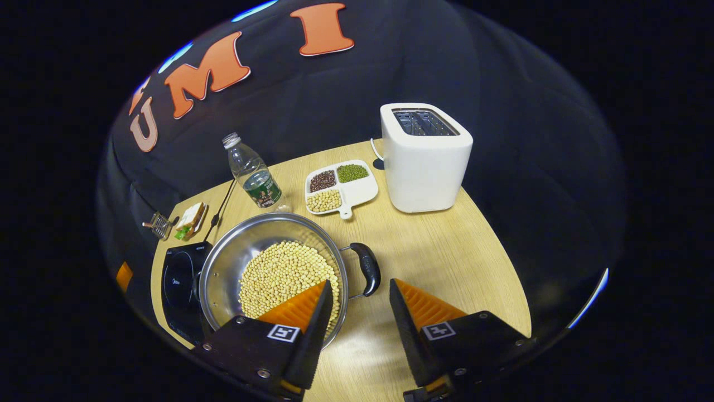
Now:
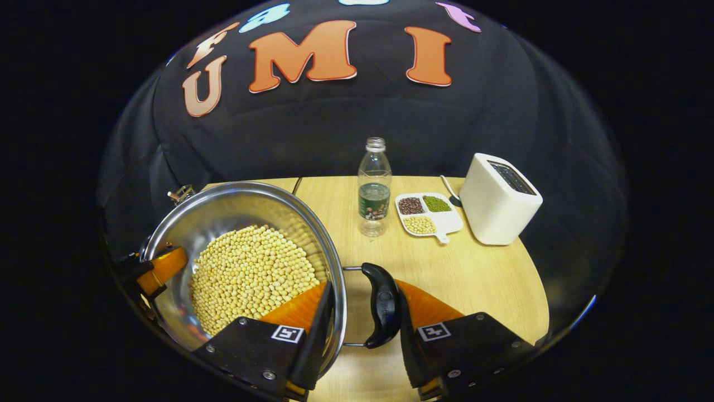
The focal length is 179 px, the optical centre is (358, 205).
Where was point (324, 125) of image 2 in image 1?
[240, 125]
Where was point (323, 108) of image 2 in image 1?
[234, 111]
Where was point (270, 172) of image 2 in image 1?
[216, 180]
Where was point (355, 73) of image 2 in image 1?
[249, 72]
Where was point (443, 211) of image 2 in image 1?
[356, 179]
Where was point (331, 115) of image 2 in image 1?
[242, 114]
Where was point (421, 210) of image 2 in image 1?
[333, 183]
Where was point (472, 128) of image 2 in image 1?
[395, 80]
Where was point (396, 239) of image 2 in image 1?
hidden
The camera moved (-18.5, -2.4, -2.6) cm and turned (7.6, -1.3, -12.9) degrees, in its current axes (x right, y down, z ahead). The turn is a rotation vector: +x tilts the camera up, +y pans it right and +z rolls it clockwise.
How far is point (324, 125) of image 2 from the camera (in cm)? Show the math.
In image 1: (240, 125)
Lens distortion: too large to triangulate
Estimated depth ≈ 48.0 cm
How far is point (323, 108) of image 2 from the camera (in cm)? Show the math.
In image 1: (234, 111)
Lens distortion: too large to triangulate
Estimated depth ≈ 44.1 cm
